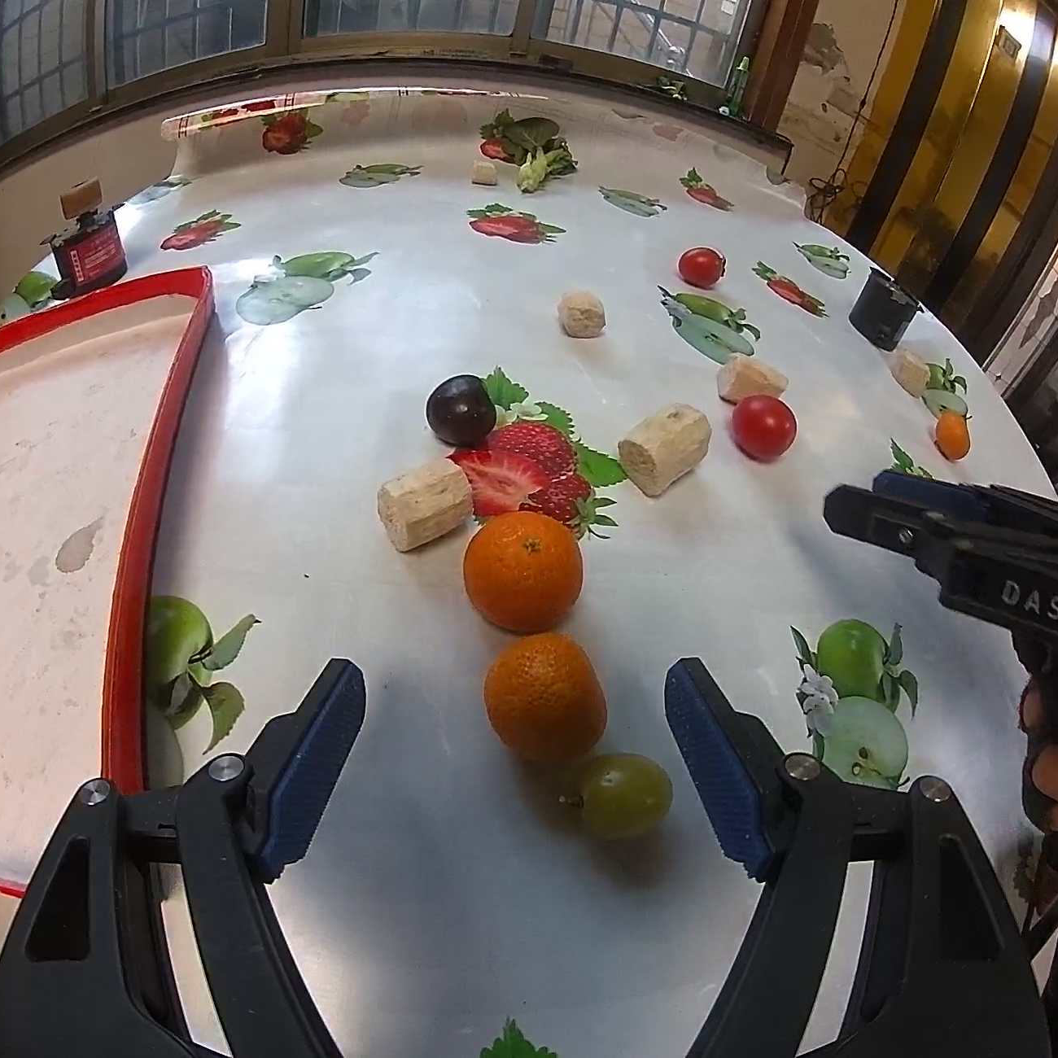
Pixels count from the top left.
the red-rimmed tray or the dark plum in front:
red-rimmed tray
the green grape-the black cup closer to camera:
green grape
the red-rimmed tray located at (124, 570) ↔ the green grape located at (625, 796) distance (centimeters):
16
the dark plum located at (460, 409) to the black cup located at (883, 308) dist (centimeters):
42
